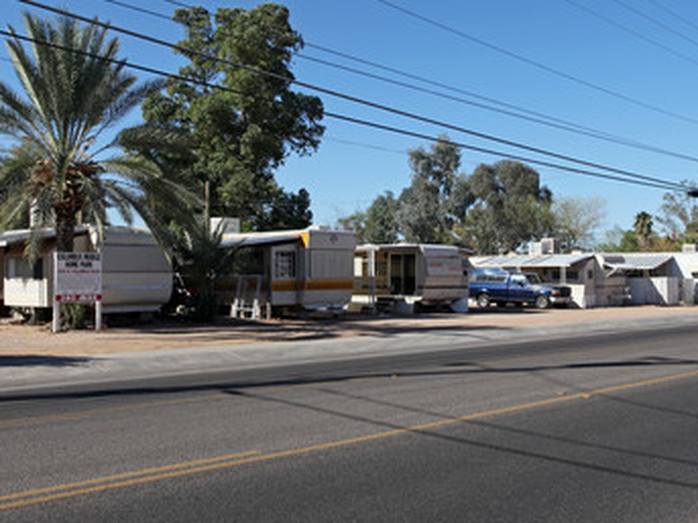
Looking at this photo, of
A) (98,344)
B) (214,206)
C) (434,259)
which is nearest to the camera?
(98,344)

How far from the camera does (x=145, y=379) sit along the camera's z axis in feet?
49.6

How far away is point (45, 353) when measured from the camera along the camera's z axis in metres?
19.2

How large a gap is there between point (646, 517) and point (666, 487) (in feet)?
3.21

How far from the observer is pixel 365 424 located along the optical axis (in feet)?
31.7

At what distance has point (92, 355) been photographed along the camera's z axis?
1886 centimetres

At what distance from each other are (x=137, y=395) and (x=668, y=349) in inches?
504

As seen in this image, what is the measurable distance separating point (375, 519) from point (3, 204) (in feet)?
65.6

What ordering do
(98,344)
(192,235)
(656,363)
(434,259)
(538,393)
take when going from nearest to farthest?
(538,393) < (656,363) < (98,344) < (192,235) < (434,259)

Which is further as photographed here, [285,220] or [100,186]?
[285,220]

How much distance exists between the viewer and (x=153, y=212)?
24666mm

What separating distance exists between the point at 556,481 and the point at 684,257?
49.7 meters

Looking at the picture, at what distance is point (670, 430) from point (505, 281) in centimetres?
3341

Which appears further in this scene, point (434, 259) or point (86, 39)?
point (434, 259)

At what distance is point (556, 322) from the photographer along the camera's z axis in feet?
102

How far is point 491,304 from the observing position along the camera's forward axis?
43883 mm

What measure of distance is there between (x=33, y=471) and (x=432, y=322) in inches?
919

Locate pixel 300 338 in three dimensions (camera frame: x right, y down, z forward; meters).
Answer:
(-1.29, 2.08, 22.92)

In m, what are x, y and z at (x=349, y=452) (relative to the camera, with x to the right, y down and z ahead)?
(0.01, 1.83, 8.14)

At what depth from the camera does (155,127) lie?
79.8 feet

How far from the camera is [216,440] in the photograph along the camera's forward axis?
8785mm

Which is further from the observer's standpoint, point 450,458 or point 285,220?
point 285,220

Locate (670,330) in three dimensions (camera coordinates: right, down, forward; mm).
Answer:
(10381, 2235, 26779)
